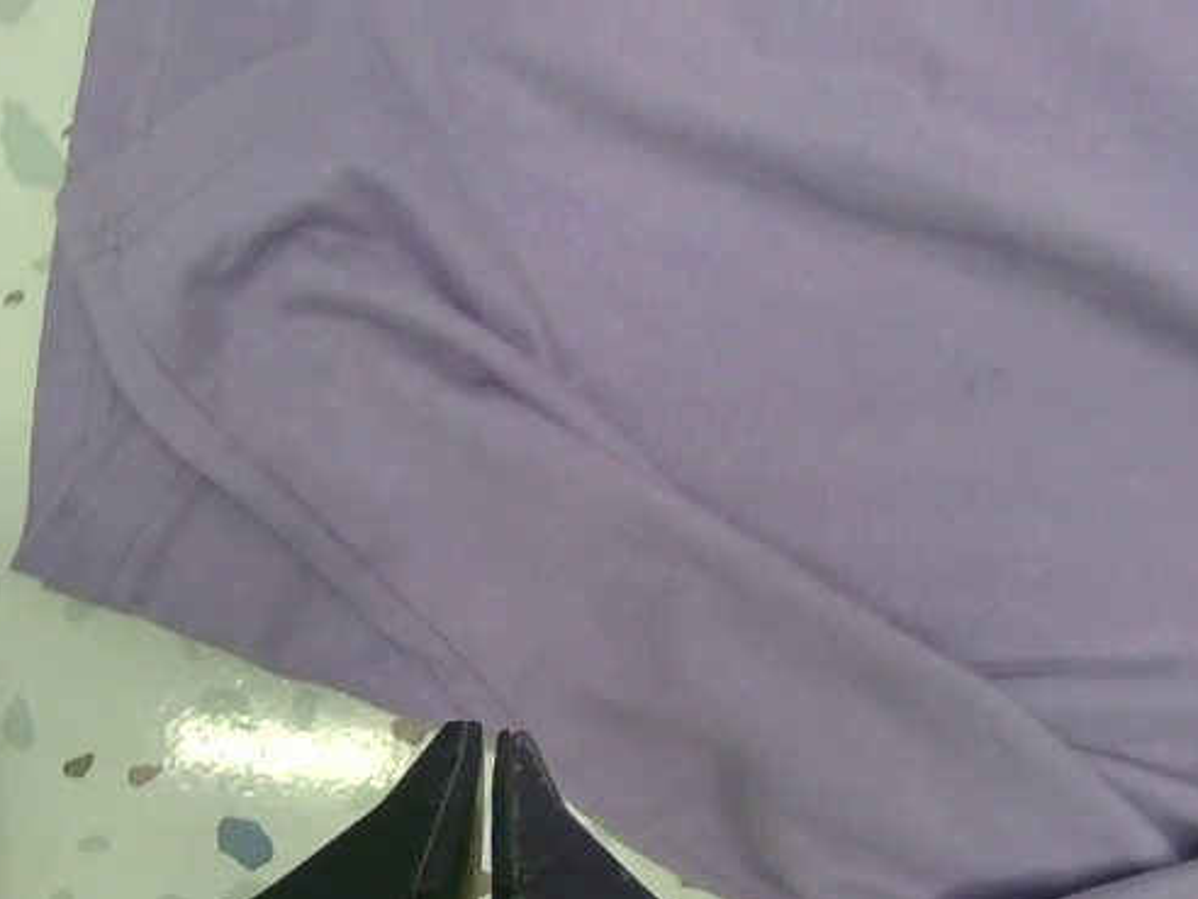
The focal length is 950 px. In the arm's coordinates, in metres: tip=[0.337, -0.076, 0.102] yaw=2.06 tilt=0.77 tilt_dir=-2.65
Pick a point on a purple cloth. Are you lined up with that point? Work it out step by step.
Purple cloth: at (765, 400)
Where the gripper would land, going straight down: (506, 661)
Gap right in the picture ≈ 0.064 m
Gap up in the picture ≈ 0.065 m
Picture right, in the arm's axes = (cos(yaw), sin(yaw)) = (cos(2.06), sin(2.06)) = (-0.470, 0.883)
Picture up, in the arm's axes = (-sin(yaw), cos(yaw)) = (-0.883, -0.470)
Move = gap right * picture right + gap up * picture up = 0.064 * (-0.470, 0.883) + 0.065 * (-0.883, -0.470) = (-0.087, 0.026) m
Target = tip + move = (0.337, -0.076) + (-0.087, 0.026) = (0.250, -0.050) m
Distance to move = sqrt((-0.087)^2 + 0.026^2) = 0.091 m
Lined up (within 0.02 m)? 0.091 >= 0.02, so no
